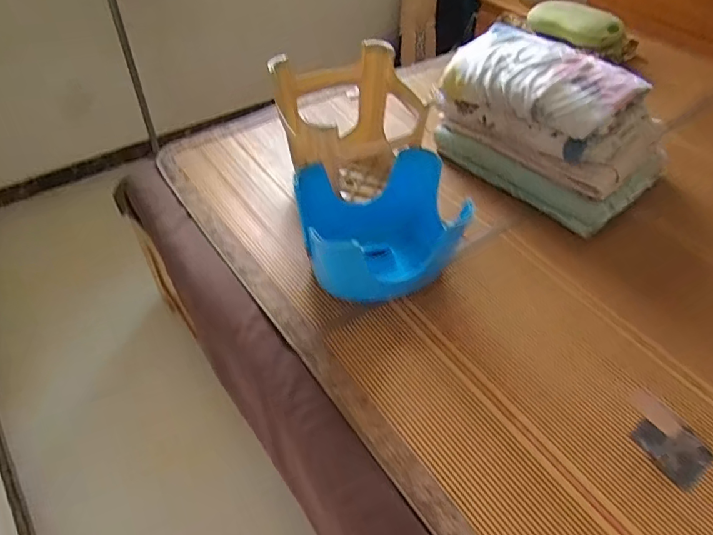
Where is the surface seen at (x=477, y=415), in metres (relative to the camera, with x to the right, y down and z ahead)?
(0.206, 0.254, 0.835)

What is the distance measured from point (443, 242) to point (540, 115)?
0.388 meters

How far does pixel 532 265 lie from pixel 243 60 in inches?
66.79

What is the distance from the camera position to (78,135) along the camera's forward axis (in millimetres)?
1938

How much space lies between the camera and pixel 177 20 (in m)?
1.898

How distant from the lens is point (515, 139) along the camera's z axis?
3.762 ft

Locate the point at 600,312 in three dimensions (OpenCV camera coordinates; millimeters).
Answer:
(485, 89, 973)

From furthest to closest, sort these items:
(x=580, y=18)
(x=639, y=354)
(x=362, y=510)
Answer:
(x=580, y=18) → (x=639, y=354) → (x=362, y=510)

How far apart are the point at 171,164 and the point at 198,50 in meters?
0.992

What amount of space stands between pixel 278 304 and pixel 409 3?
6.204ft

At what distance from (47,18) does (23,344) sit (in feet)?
3.696

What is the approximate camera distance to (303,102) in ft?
4.795

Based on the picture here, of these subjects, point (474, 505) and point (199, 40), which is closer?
point (474, 505)

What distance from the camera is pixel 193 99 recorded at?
6.741ft

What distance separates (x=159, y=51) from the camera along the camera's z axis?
6.287 feet

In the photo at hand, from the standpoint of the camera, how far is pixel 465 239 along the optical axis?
45.07 inches

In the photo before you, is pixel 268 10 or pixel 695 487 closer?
pixel 695 487

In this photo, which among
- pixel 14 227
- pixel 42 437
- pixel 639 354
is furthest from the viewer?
pixel 14 227

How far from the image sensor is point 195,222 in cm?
111.0

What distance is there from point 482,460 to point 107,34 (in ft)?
6.408

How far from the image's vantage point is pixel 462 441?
813mm

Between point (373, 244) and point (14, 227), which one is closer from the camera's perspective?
point (373, 244)

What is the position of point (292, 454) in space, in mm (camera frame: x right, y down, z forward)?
(-112, 325, 850)
